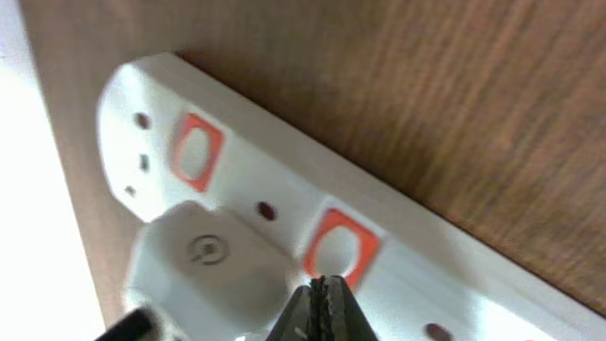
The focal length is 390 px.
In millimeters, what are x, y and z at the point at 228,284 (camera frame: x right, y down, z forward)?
(-18, 27, 93)

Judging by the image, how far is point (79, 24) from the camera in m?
0.177

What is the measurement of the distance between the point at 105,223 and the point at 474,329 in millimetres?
256

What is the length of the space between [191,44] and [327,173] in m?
0.071

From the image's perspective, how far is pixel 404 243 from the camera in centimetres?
9.4

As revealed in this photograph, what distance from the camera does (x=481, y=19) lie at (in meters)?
0.080

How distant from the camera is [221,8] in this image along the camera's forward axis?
4.81 inches

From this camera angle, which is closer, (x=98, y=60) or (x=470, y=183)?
(x=470, y=183)

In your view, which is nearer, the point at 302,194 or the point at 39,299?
the point at 302,194

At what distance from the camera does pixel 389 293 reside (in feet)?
0.316

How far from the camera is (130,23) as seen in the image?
0.154 meters

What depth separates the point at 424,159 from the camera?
0.334ft

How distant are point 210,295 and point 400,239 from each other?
4.7cm

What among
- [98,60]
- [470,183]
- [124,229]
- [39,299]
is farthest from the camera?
[39,299]

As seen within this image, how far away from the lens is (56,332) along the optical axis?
0.365 m

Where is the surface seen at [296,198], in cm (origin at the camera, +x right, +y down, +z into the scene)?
(-0.2, 0.8, 10.5)

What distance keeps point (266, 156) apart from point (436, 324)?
0.061 m

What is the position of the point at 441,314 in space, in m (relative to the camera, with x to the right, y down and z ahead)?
(0.033, 0.034, 0.090)

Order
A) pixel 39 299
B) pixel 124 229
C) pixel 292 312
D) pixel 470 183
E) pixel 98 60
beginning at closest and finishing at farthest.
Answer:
pixel 292 312 < pixel 470 183 < pixel 98 60 < pixel 124 229 < pixel 39 299

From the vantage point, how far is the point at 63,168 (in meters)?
0.275

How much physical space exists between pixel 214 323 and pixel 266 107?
0.068 metres

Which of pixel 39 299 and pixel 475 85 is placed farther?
pixel 39 299

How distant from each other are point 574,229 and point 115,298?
1.166 ft
